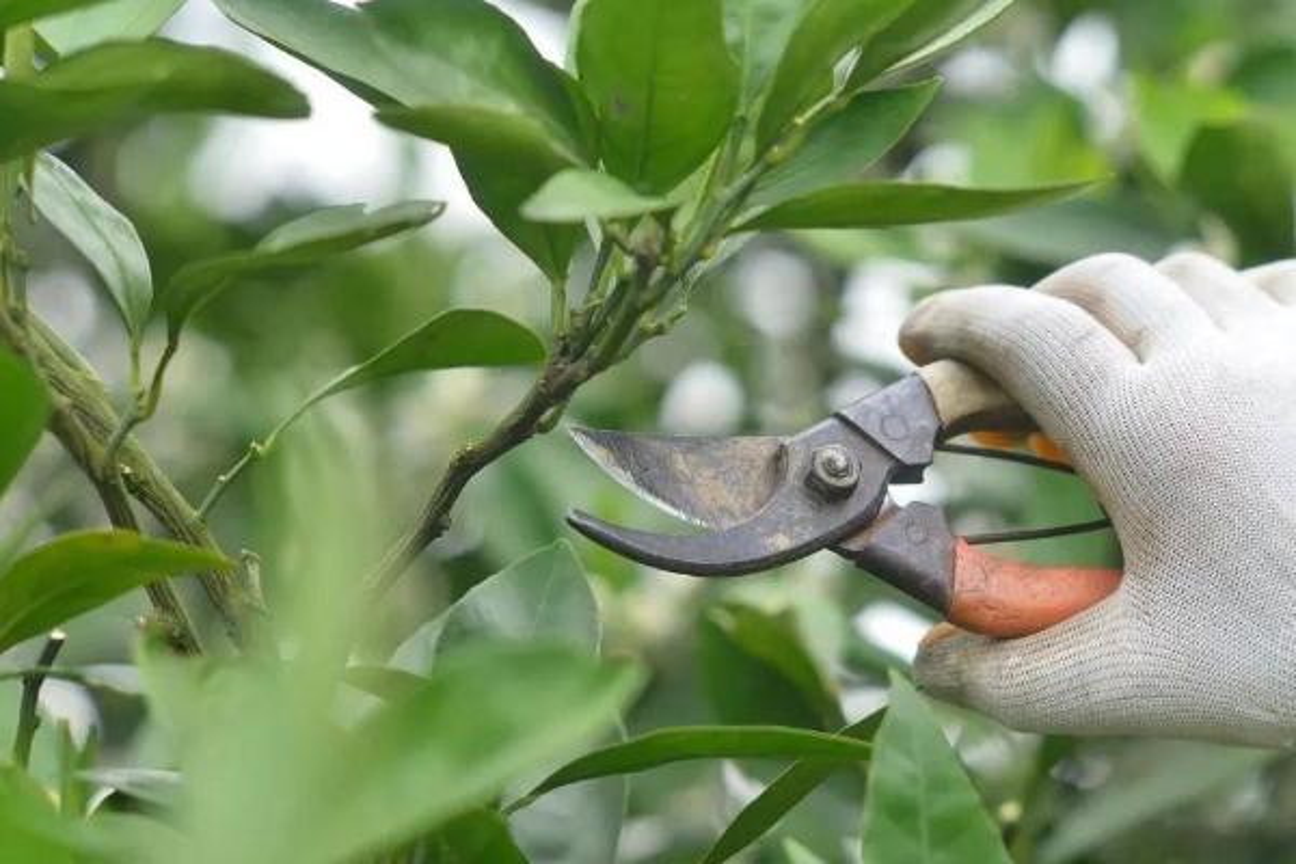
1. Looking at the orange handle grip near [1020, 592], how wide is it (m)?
Best guess: 0.019 m.
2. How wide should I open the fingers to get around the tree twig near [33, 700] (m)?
Roughly 0.004 m.
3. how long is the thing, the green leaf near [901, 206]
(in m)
It's 0.083 m long.
